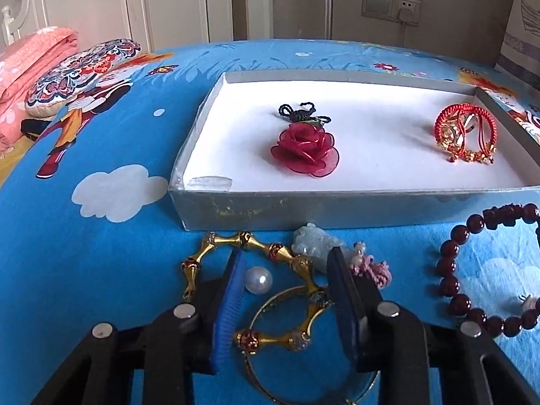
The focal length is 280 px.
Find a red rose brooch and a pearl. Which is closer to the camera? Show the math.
Red rose brooch: pixel (305, 152), depth ≈ 17.8 cm
Pearl: pixel (258, 280), depth ≈ 12.3 cm
Depths: 12.3 < 17.8
Closer to the camera: pearl
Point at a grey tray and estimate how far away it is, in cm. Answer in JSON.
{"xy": [369, 204], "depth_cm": 14.1}
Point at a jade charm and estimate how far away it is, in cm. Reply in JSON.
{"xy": [316, 243], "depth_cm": 13.8}
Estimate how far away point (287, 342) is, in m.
0.10
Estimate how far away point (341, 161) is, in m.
0.20
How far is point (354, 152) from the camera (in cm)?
20.8
